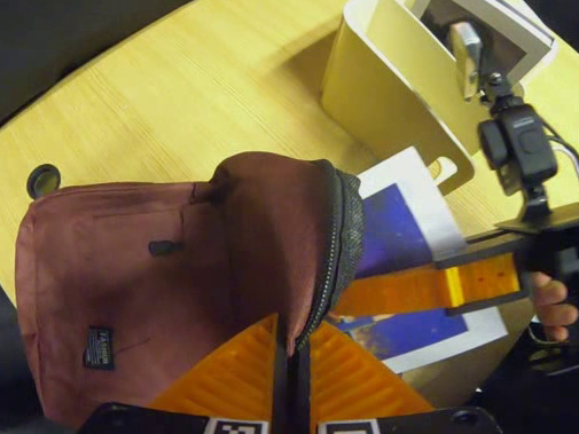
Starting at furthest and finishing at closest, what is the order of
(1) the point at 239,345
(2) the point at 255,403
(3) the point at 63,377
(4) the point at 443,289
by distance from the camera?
1. (3) the point at 63,377
2. (4) the point at 443,289
3. (1) the point at 239,345
4. (2) the point at 255,403

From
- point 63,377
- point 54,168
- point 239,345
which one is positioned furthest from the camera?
point 54,168

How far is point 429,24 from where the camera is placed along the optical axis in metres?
0.375

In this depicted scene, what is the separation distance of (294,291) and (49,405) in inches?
13.22

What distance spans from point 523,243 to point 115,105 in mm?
496

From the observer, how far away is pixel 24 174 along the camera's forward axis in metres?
0.399

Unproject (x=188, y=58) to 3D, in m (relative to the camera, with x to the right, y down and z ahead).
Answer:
(-0.148, -0.260, 0.475)

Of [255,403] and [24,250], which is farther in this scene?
[24,250]

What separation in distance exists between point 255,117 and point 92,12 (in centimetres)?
27.0

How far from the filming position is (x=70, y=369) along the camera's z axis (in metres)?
0.294

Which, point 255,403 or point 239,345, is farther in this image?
point 239,345

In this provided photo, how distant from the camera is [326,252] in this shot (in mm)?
140

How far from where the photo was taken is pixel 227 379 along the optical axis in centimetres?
9.8

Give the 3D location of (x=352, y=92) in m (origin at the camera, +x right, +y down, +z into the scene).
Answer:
(0.075, -0.164, 0.400)

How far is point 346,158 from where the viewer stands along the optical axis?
470 millimetres

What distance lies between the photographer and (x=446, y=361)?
417mm

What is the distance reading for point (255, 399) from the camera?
0.090 meters

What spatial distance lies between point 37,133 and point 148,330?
1.138ft

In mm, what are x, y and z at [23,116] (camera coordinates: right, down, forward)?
(-392, -156, 416)

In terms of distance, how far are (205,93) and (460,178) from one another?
1.151 ft

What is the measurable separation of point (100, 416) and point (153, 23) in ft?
1.980

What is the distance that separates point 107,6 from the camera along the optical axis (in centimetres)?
34.4
